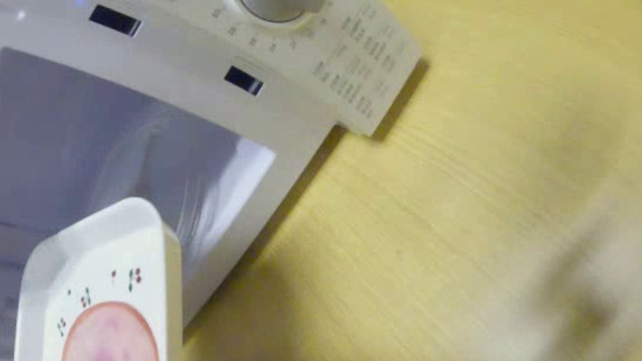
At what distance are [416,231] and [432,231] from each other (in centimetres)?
1.0

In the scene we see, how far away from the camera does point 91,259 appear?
172mm

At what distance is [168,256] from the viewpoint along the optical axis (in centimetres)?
14.9

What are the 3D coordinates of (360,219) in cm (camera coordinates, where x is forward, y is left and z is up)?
(24.9, -2.7, -2.7)

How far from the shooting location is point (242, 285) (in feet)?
0.943

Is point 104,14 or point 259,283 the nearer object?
point 104,14

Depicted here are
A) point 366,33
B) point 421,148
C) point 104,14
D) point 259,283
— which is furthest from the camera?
point 259,283

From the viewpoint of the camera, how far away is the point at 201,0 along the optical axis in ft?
0.450

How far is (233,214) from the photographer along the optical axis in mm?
255

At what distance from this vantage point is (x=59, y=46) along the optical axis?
13.0 cm

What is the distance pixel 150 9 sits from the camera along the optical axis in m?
0.138

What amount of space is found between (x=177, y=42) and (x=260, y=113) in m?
0.074

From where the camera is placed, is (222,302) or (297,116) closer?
(297,116)

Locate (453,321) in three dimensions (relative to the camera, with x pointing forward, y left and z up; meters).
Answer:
(0.187, -0.080, -0.079)

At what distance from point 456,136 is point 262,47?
5.14 inches

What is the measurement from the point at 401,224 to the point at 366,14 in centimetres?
13.8

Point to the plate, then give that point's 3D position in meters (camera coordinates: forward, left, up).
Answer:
[104, 306], at (0.153, 0.104, -0.071)

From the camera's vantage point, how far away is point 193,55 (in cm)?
18.2
